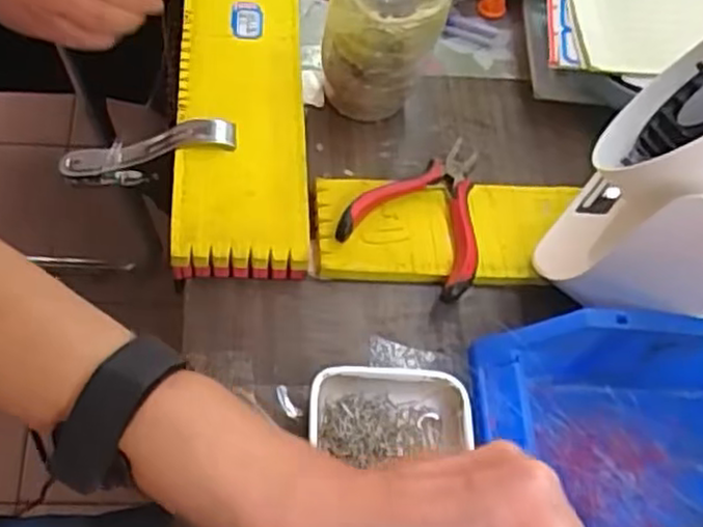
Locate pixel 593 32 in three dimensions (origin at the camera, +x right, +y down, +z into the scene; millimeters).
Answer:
(177, -174, 578)

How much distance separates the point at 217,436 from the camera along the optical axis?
10.70 inches

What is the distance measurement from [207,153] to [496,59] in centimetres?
24.5

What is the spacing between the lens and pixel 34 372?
278mm

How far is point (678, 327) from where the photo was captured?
0.375m

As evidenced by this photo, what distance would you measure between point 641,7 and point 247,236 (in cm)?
34.5

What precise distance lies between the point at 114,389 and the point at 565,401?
26.0 centimetres

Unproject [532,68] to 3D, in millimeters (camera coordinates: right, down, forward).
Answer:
(128, -143, 558)

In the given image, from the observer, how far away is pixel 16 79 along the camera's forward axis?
0.811 m

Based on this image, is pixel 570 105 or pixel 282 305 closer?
pixel 282 305

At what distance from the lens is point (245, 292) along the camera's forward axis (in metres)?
0.429

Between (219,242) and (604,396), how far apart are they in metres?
0.233

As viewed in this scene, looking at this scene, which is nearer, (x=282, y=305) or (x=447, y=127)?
(x=282, y=305)

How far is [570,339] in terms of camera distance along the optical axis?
0.380m

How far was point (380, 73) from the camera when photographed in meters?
0.466

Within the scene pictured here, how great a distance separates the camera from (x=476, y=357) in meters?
0.395

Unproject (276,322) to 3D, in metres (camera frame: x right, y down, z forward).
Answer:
(-0.045, 0.034, 0.422)

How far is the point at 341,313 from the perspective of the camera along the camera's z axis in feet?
1.418

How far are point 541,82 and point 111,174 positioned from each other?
1.036 ft

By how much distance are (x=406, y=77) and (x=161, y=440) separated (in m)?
0.301
